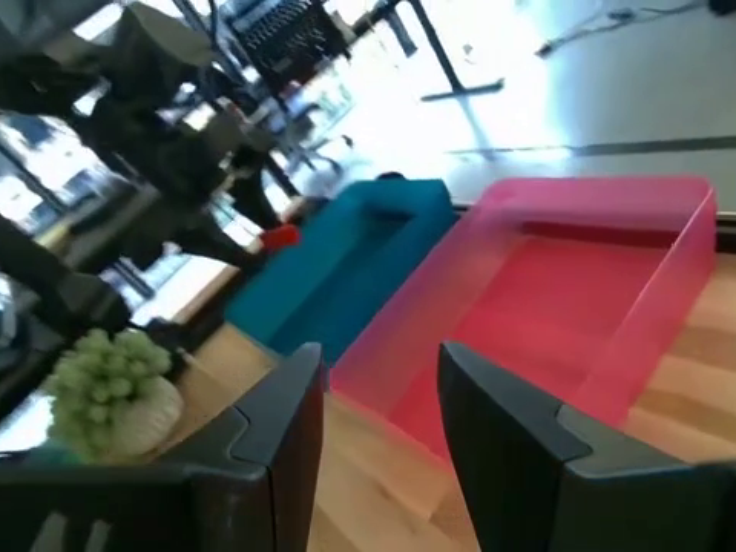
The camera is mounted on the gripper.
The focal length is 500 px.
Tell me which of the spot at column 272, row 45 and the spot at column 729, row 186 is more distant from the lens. The spot at column 272, row 45.
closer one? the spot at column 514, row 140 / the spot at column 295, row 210 The spot at column 295, row 210.
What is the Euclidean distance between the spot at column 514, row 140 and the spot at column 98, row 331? ~2.32 m.
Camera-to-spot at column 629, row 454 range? ~0.06 m.
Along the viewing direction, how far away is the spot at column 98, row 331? ~0.58 m.
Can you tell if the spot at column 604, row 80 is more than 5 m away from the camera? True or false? False.
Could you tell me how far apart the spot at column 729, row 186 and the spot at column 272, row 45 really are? ~2.09 m.
